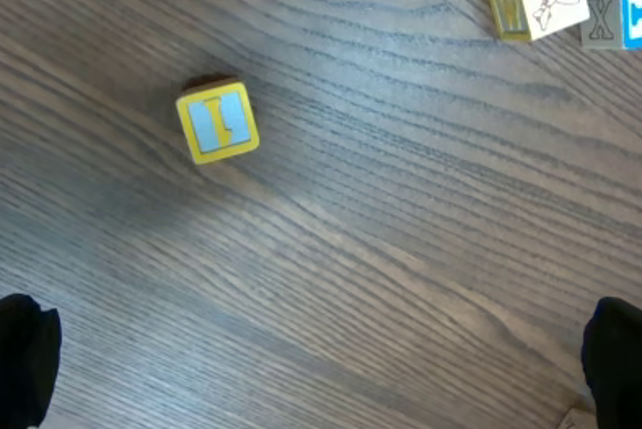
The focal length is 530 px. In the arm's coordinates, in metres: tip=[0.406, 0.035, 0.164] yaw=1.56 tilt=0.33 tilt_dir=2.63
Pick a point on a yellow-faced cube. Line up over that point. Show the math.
Yellow-faced cube: at (214, 108)
Where the gripper would land: (244, 151)
Error right in the image ≈ -0.015 m
Error up in the image ≈ 0.024 m
Image right, in the arm's axes = (cos(yaw), sin(yaw)) = (cos(1.56), sin(1.56)) = (0.011, 1.000)
Image up, in the arm's axes = (-sin(yaw), cos(yaw)) = (-1.000, 0.011)
Move = error right × image right + error up × image up = -0.015 × (0.011, 1.000) + 0.024 × (-1.000, 0.011) = (-0.024, -0.015) m
New position = tip + move = (0.406, 0.035) + (-0.024, -0.015) = (0.382, 0.020) m
Length of the move = √((-0.024)² + (-0.015)²) = 0.028 m
Lined up already (within 0.02 m)? 0.028 ≥ 0.02, so no
